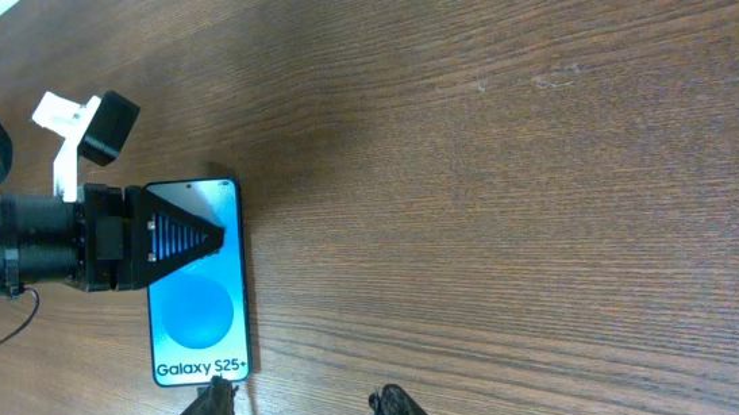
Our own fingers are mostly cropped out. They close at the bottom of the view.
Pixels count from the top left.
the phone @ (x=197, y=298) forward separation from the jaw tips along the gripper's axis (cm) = 21.8
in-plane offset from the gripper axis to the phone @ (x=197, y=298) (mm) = 88 to the left, then 109 down
